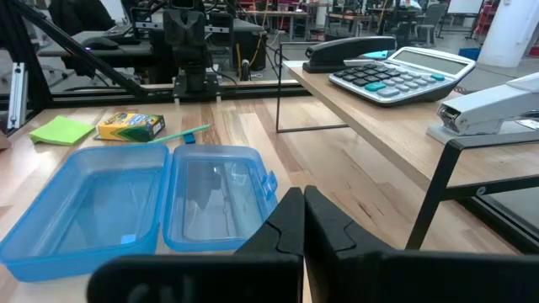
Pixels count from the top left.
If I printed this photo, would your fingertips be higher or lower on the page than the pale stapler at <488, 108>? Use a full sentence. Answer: In the photo, the fingertips appear lower than the pale stapler at <488, 108>.
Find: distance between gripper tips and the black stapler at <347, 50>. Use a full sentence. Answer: Measured from the fingertips, the black stapler at <347, 50> is 15.7 inches away.
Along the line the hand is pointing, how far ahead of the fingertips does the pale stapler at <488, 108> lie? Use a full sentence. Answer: In the pointing direction, the distance still to close between the jaws and the pale stapler at <488, 108> is 4.9 inches.
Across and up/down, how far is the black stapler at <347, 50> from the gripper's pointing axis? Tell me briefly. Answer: You'd move 4.4 inches right and 2.2 inches up.
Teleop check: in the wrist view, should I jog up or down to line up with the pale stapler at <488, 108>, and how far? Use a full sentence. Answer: In the eye-in-hand camera, the up/down gap between the gripper's aim and the pale stapler at <488, 108> is 0.5 inches up.
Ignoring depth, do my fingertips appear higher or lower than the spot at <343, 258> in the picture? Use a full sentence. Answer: In the picture, the fingertips appear higher than the spot at <343, 258>.
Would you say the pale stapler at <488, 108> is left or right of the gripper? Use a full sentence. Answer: The pale stapler at <488, 108> is positioned to the gripper's right.
